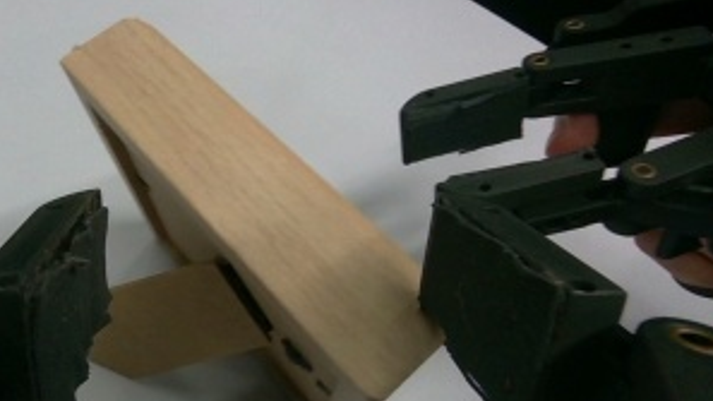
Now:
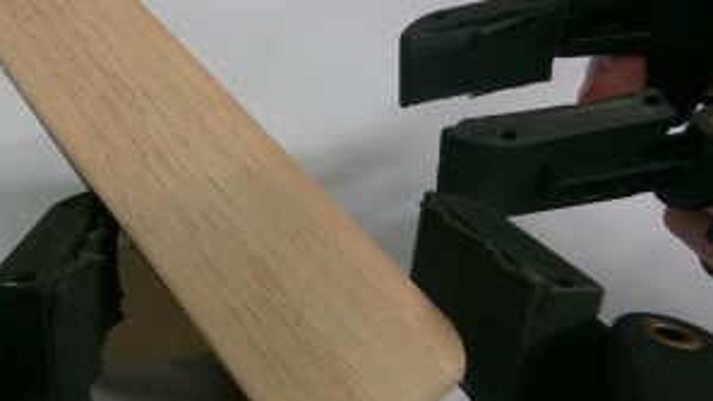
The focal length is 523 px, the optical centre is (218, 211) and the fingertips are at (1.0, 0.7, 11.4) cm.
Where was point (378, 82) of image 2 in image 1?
[387, 128]
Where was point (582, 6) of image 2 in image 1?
[540, 81]
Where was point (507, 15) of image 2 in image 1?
[482, 92]
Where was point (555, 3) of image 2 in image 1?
[518, 82]
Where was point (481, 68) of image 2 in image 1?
[465, 132]
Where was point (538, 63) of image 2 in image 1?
[510, 126]
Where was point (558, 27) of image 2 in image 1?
[523, 98]
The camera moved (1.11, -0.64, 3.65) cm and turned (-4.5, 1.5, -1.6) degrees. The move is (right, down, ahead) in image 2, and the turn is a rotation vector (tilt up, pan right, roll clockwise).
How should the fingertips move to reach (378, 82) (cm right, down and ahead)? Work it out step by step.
Same point in image 1: (387, 128)
Lens distortion: small
Corrected for the turn = (387, 128) rotated by (4.5, -1.5, 1.6) degrees = (377, 91)
Parallax in y = 91 - 82 = 9 px, too small to triangulate
Depth ≈ 31.7 cm
Right of the camera = (x - centre x) * depth / focal length = (378 - 218) * 31.7 / 523 = 9.7 cm
Down from the camera = (y - centre y) * depth / focal length = (82 - 211) * 31.7 / 523 = -7.8 cm
Offset = (right, down, depth) - fingertips = (9.7, -7.8, 31.7) - (1.0, 0.7, 11.4) = (8.7, -8.5, 20.3) cm
Between the fingers? no
